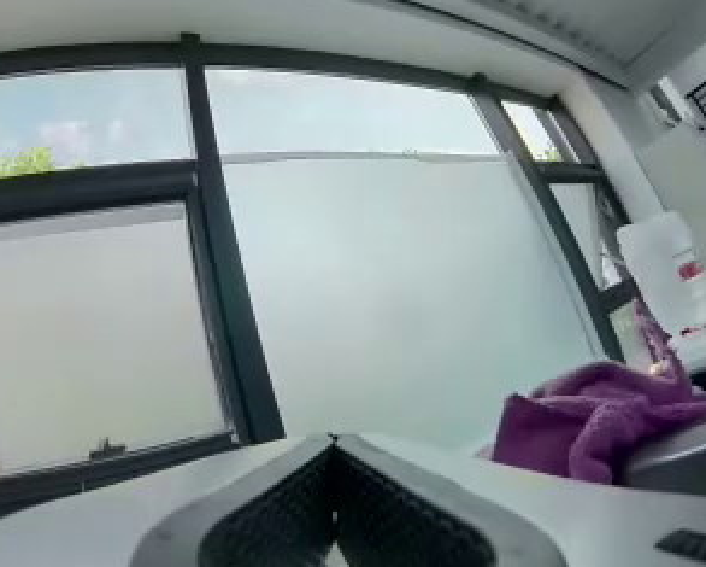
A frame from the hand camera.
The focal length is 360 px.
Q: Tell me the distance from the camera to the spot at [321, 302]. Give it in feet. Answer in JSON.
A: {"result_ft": 3.8}
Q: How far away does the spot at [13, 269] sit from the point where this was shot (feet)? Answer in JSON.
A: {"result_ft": 2.7}
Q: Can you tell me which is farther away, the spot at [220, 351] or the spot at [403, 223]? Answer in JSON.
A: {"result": "spot at [403, 223]"}
